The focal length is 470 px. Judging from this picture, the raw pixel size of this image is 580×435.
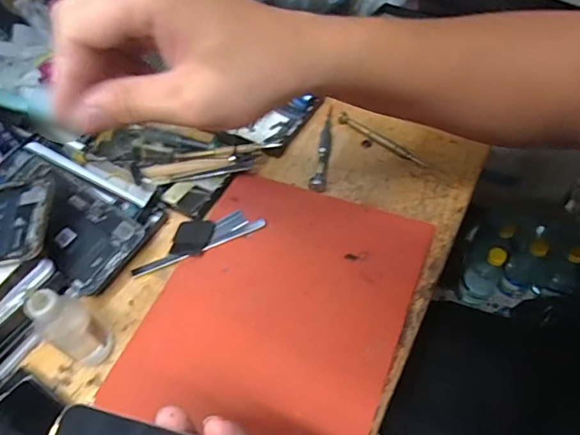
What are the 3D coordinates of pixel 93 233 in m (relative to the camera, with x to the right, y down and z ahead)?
(-0.176, 0.014, 0.425)

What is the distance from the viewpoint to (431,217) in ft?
1.45

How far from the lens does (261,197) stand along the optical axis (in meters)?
0.46

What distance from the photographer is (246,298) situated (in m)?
0.41

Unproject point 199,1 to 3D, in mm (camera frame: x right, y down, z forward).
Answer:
(-40, -96, 212)

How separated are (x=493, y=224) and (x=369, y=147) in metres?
0.59

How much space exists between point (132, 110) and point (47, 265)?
212 mm

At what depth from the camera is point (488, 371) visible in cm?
44.3

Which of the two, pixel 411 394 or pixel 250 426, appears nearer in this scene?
pixel 250 426

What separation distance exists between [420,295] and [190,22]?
28.6cm

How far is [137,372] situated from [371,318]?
190 millimetres

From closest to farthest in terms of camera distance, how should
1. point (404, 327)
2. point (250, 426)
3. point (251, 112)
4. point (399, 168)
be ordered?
point (251, 112)
point (250, 426)
point (404, 327)
point (399, 168)

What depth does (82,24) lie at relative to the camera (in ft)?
0.67

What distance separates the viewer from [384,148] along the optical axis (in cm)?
49.1

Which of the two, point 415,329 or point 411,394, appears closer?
point 415,329

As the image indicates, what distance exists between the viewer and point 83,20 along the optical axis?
0.667ft

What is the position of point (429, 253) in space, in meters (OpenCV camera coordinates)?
(0.124, 0.032, 0.422)

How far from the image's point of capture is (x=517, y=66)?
280 mm

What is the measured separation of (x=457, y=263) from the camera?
1.05 m

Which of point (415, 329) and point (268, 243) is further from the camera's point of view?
point (268, 243)

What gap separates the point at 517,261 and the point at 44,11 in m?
0.89

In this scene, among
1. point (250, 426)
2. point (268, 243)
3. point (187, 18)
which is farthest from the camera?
point (268, 243)

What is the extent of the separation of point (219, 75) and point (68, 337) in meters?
0.25
